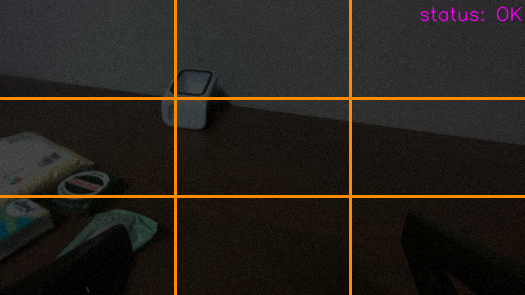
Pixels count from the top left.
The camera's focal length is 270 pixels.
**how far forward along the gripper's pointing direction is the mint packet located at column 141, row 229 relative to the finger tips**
14.4 cm

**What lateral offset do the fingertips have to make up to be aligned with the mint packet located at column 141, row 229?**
Left: 12.5 cm

